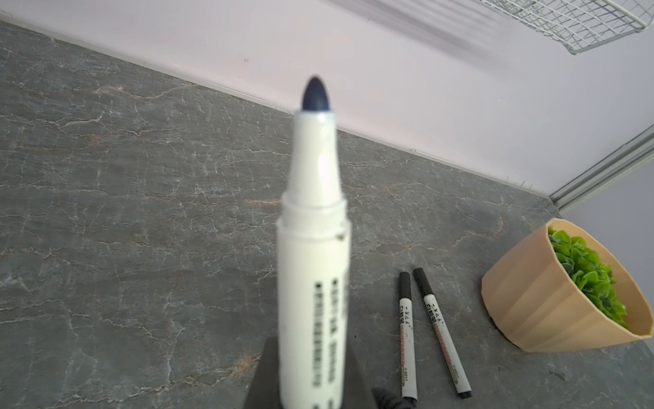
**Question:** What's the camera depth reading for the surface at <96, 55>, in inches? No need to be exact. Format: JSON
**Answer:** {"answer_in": 15}

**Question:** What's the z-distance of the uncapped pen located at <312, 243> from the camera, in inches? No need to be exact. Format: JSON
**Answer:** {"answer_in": 2}

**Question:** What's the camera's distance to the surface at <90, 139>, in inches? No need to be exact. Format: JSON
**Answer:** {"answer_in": 13}

